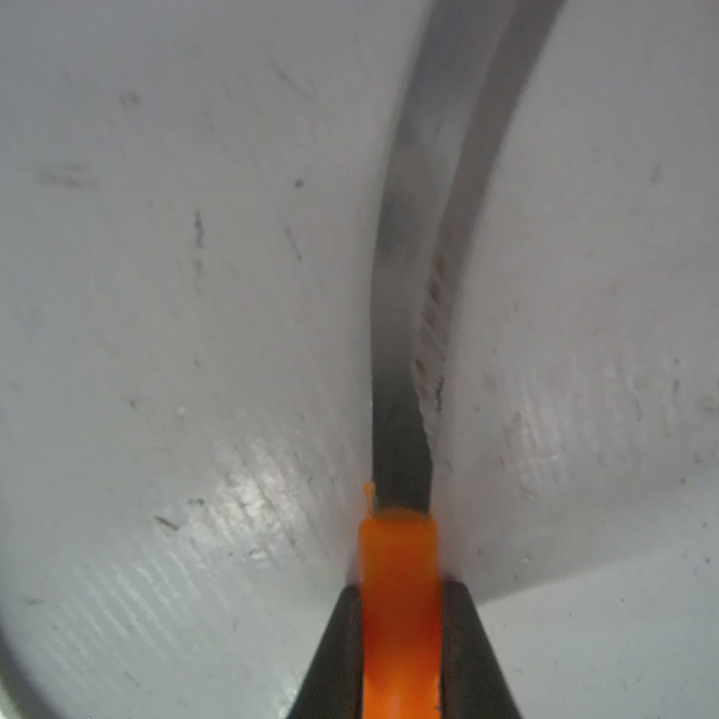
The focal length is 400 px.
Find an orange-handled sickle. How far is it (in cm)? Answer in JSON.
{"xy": [398, 532], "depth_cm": 7.8}
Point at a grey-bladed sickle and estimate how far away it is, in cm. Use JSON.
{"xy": [482, 41], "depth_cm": 5.6}
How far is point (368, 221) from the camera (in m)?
0.064
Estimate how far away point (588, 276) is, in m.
0.068
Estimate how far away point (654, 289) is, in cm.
6.9
